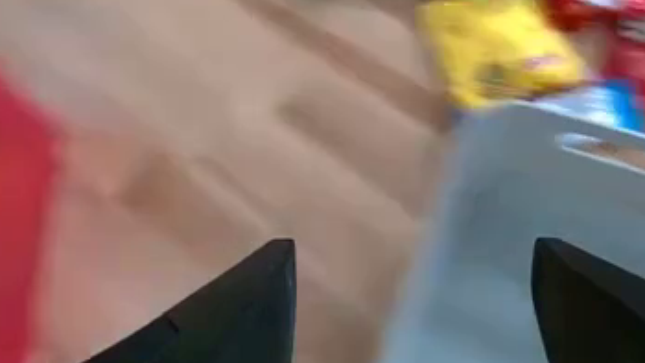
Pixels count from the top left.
point (140, 341)-point (260, 17) closer to camera:
Point (140, 341).
est. distance point (360, 137) to point (70, 96):
18.0 cm.
depth reading for point (23, 153):
32.3 cm.
point (98, 177) depth from viewpoint:
35.2 cm.
point (23, 153) distance from point (260, 17):
15.0 cm.
point (360, 137) depth:
32.7 cm.
